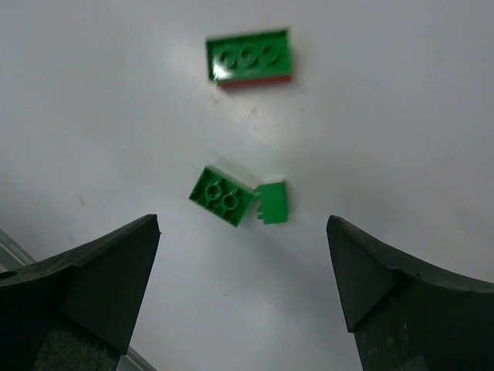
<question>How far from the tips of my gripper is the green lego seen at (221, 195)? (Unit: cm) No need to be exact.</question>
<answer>Roughly 11 cm</answer>
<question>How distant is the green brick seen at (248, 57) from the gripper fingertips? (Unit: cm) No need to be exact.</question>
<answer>Roughly 14 cm</answer>
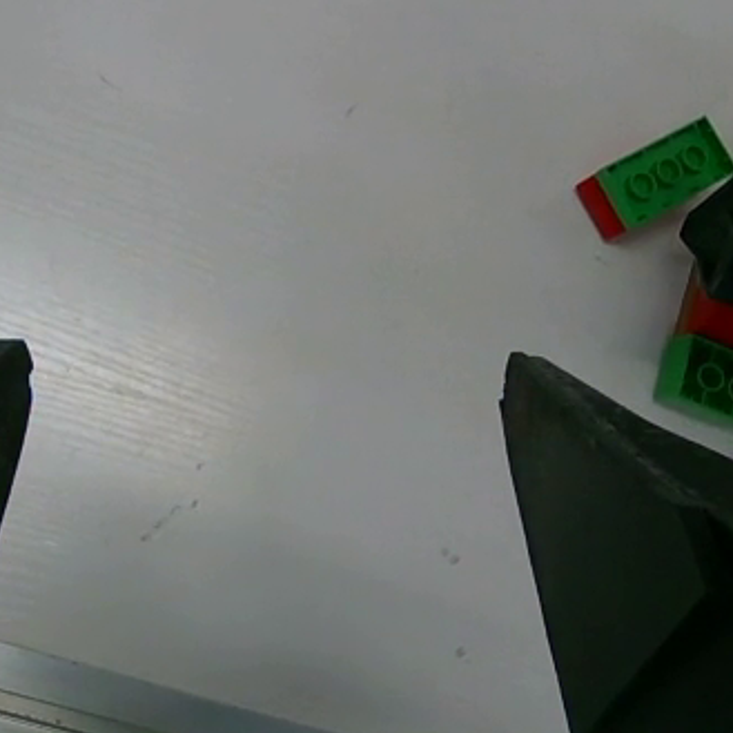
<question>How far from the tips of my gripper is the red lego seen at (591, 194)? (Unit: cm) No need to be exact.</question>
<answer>Roughly 32 cm</answer>
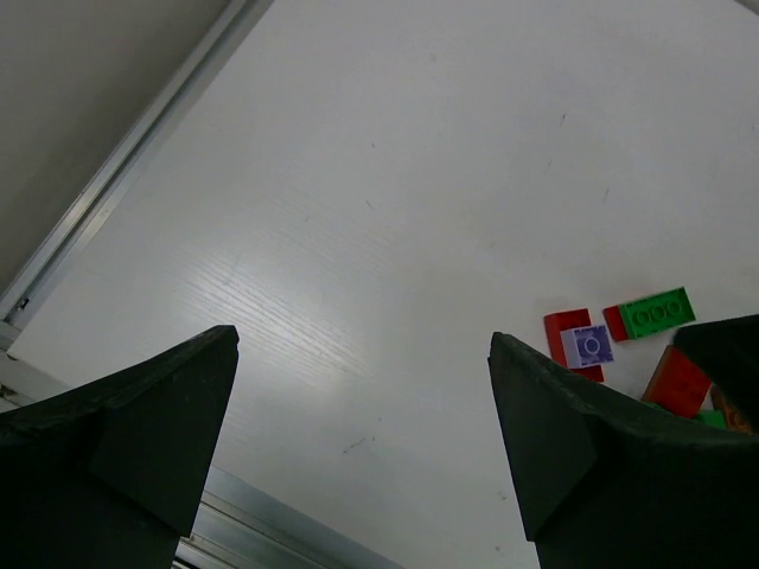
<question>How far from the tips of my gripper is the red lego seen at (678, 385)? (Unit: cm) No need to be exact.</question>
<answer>Roughly 36 cm</answer>
